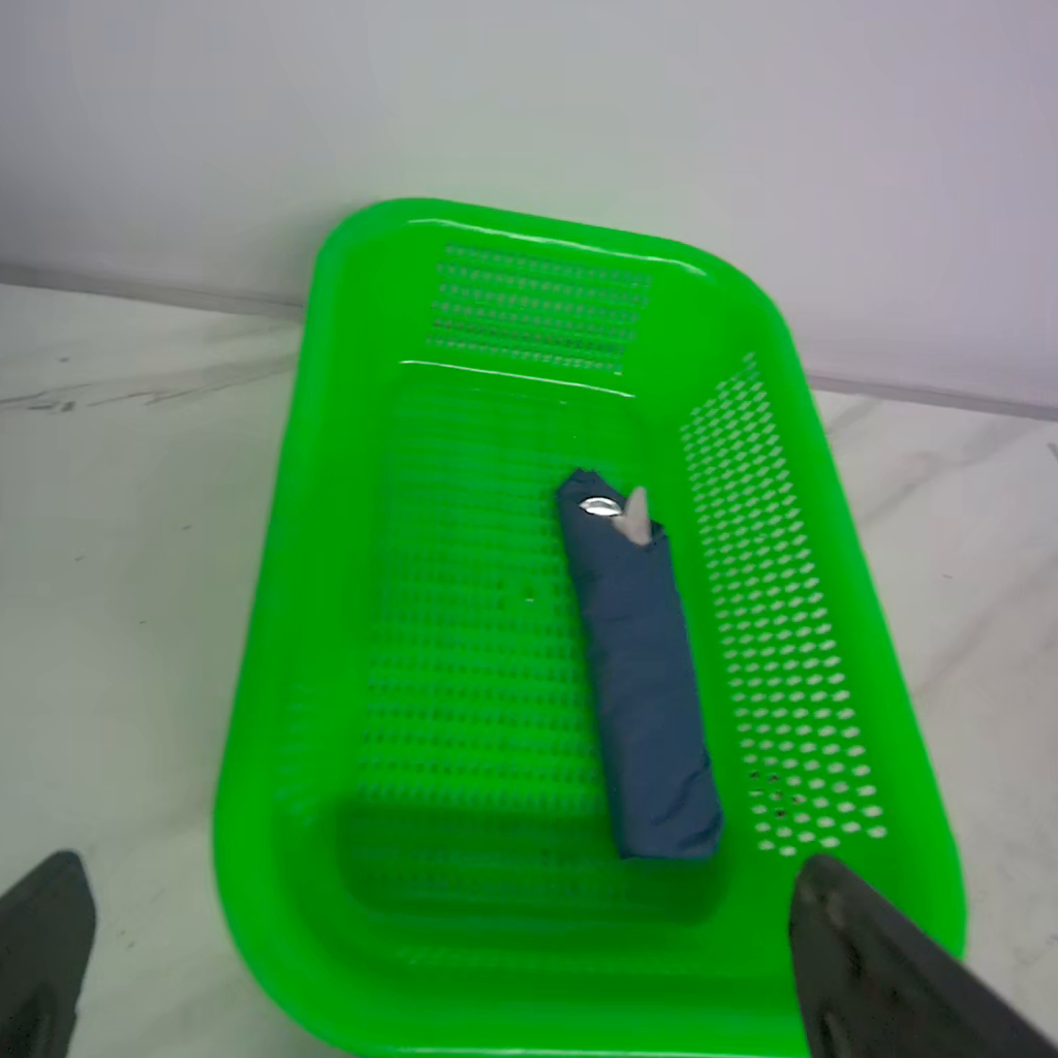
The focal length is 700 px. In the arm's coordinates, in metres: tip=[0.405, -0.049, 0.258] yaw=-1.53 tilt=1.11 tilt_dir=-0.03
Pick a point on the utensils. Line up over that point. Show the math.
Utensils: pixel (618, 517)
Going straight down, the gripper lands at: (373, 990)
Gap right in the image ≈ 0.132 m
Gap up in the image ≈ 0.216 m
Image right, in the arm's axes = (cos(yaw), sin(yaw)) = (cos(-1.53), sin(-1.53)) = (0.041, -0.999)
Image up, in the arm's axes = (-sin(yaw), cos(yaw)) = (0.999, 0.041)
Move = gap right × image right + gap up × image up = 0.132 × (0.041, -0.999) + 0.216 × (0.999, 0.041) = (0.221, -0.123) m
Target = tip + move = (0.405, -0.049) + (0.221, -0.123) = (0.626, -0.172) m
Length of the move = √(0.221² + (-0.123)²) = 0.253 m
Already lined up (within 0.02 m)? 0.253 ≥ 0.02, so no
